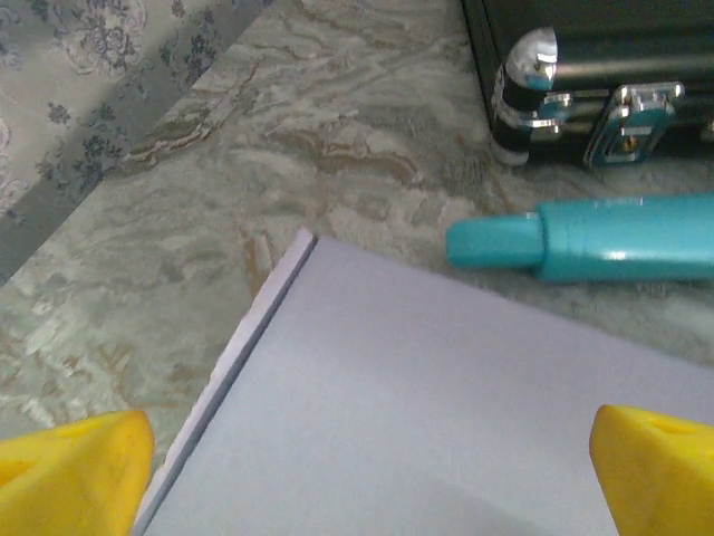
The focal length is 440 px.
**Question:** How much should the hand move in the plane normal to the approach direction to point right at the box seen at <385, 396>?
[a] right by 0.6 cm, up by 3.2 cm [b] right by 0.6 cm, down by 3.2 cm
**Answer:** [b] right by 0.6 cm, down by 3.2 cm

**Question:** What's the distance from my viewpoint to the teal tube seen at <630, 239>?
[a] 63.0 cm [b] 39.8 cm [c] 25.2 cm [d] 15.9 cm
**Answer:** [d] 15.9 cm

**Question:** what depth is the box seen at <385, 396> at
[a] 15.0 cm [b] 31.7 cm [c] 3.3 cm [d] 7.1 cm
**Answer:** [a] 15.0 cm

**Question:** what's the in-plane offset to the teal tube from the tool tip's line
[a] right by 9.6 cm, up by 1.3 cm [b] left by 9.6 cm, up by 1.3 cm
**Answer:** [a] right by 9.6 cm, up by 1.3 cm

